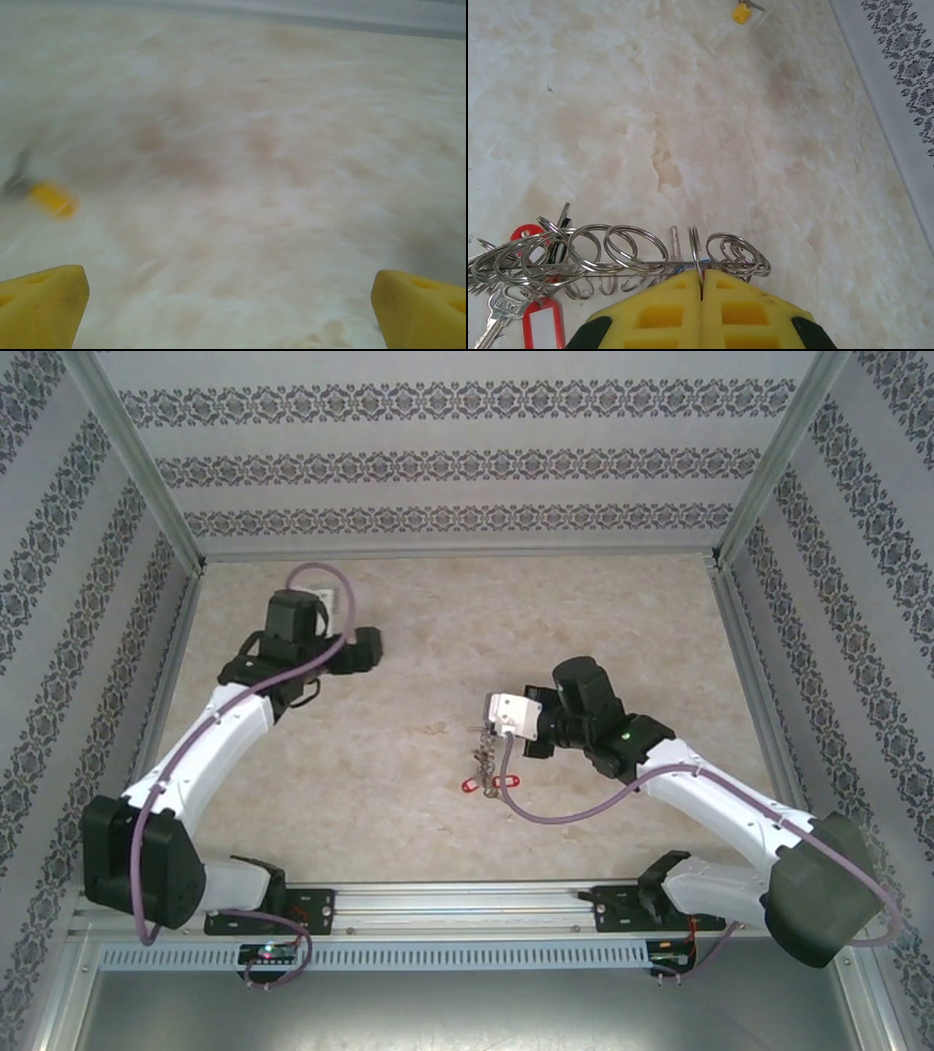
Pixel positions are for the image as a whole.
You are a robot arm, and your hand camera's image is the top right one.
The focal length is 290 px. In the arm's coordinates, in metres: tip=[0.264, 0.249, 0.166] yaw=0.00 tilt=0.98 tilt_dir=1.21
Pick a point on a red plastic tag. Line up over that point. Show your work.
Red plastic tag: at (541, 325)
Going straight down, the gripper lands at: (608, 300)
Error right in the picture: about -0.043 m
Error up in the picture: about -0.016 m
Picture right, in the arm's axes = (cos(yaw), sin(yaw)) = (cos(0.00), sin(0.00)) = (1.000, 0.000)
Picture up, in the arm's axes = (-sin(yaw), cos(yaw)) = (0.000, 1.000)
Move = error right * picture right + error up * picture up = -0.043 * (1.000, 0.000) + (-0.016) * (0.000, 1.000) = (-0.043, -0.016) m
Target = tip + move = (0.264, 0.249) + (-0.043, -0.016) = (0.221, 0.233) m
Distance to move = sqrt((-0.043)^2 + (-0.016)^2) = 0.046 m
Lined up already (within 0.02 m)? 0.046 >= 0.02, so no
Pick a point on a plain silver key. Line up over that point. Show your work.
Plain silver key: at (496, 311)
Going straight down, the gripper lands at: (608, 300)
Error right in the picture: about -0.071 m
Error up in the picture: about -0.007 m
Picture right, in the arm's axes = (cos(yaw), sin(yaw)) = (cos(0.00), sin(0.00)) = (1.000, 0.000)
Picture up, in the arm's axes = (-sin(yaw), cos(yaw)) = (0.000, 1.000)
Move = error right * picture right + error up * picture up = -0.071 * (1.000, 0.000) + (-0.007) * (0.000, 1.000) = (-0.071, -0.007) m
Target = tip + move = (0.264, 0.249) + (-0.071, -0.007) = (0.193, 0.242) m
Distance to move = sqrt((-0.071)^2 + (-0.007)^2) = 0.071 m
Lined up already (within 0.02 m)? 0.071 >= 0.02, so no
